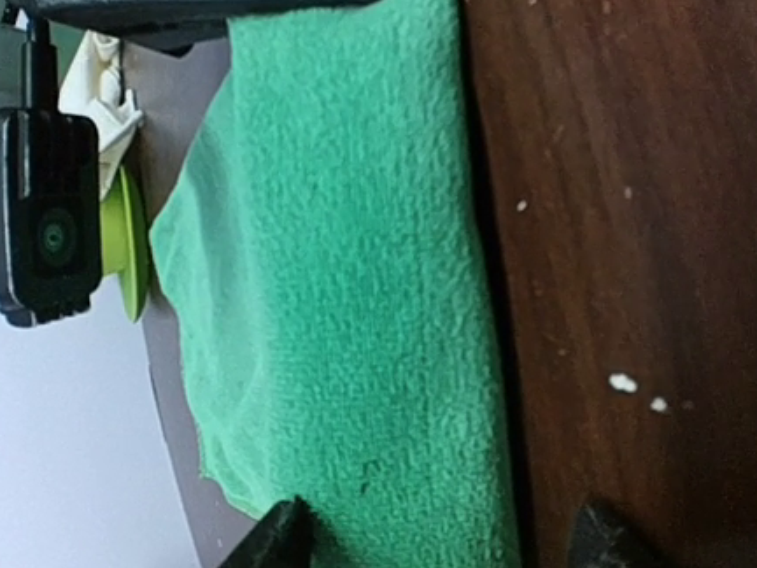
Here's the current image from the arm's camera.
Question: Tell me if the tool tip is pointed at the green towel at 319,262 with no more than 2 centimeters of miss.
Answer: No

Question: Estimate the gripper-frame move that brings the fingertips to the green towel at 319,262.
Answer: Left 2.1 centimeters / up 4.0 centimeters / forward 2.6 centimeters

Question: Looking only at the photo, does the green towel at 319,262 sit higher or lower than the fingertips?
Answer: Higher

